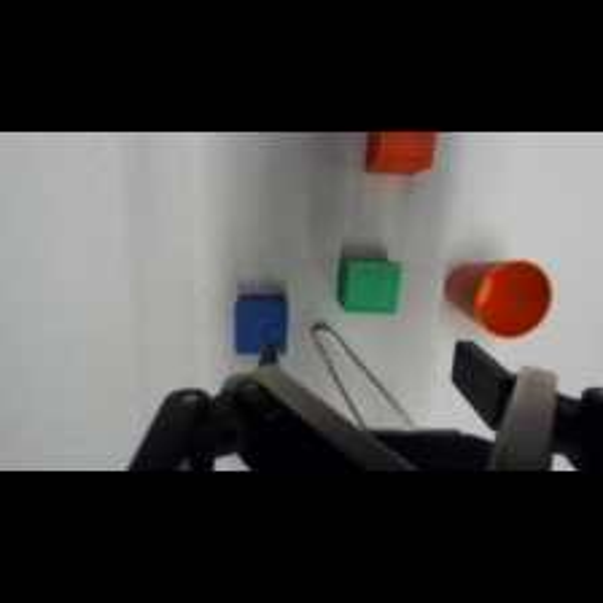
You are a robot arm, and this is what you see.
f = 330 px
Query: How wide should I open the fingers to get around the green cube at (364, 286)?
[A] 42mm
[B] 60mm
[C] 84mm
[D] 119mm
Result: B
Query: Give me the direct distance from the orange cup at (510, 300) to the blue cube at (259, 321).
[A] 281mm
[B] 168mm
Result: A
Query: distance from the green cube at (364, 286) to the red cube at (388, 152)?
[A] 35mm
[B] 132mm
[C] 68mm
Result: B
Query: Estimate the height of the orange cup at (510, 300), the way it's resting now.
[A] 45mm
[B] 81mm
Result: B
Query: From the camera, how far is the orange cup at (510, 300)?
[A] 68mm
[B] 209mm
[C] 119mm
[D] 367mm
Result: D
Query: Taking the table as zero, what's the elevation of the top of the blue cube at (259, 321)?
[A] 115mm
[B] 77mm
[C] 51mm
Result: C
